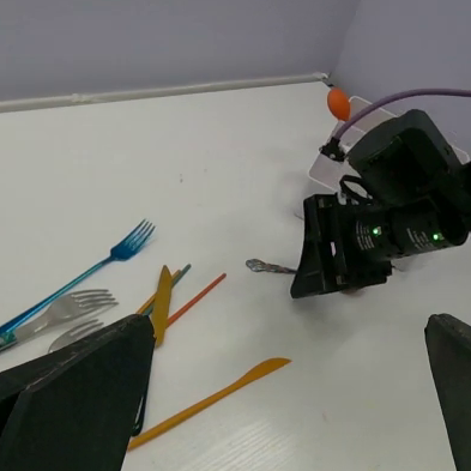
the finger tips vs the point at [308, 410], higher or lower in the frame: Higher.
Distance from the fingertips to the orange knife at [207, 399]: 32.7 centimetres.
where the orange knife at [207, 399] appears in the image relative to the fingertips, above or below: Below.
